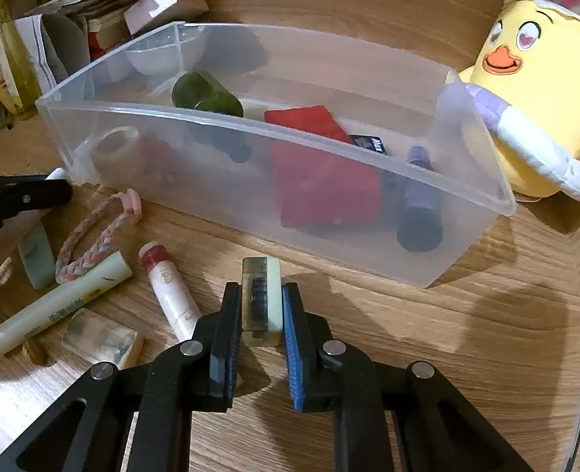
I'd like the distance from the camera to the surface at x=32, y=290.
123 mm
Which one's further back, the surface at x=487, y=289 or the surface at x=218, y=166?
the surface at x=487, y=289
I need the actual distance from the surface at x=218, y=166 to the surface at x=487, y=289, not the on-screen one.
171 mm
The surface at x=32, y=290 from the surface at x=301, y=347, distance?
166 mm
